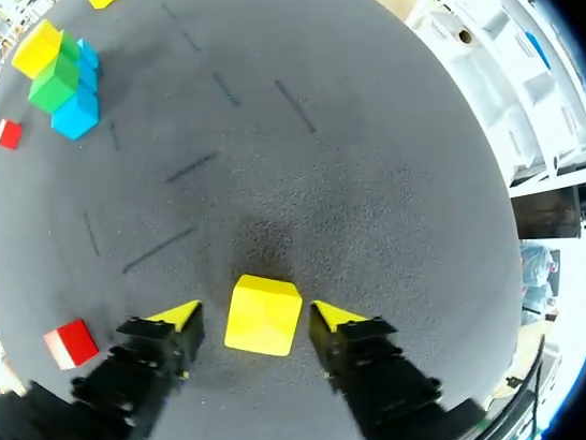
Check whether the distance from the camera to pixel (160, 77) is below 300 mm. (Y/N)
Y

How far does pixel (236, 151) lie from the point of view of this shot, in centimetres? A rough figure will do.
Close to 13 cm.

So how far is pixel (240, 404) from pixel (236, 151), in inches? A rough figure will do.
Looks like 7 in.

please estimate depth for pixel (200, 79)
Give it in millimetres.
About 127 mm from the camera.

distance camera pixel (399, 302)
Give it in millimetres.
About 133 mm.

